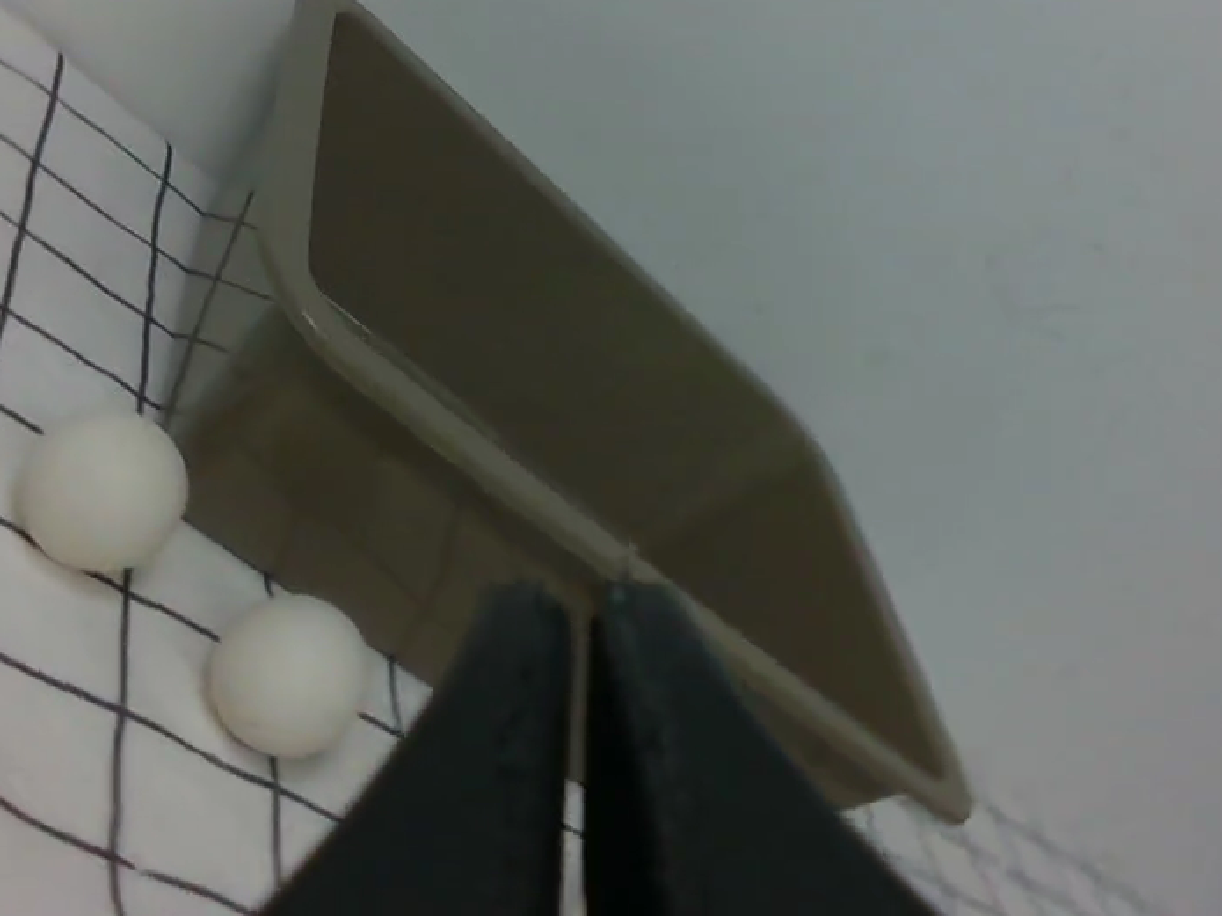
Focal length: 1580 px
To grasp the table tennis ball located at (102, 470), what opening width is needed? In inches, please. roughly 1.6in
Looking at this photo, what's the depth of the table tennis ball located at (102, 470)? In inches, please. roughly 15.6in
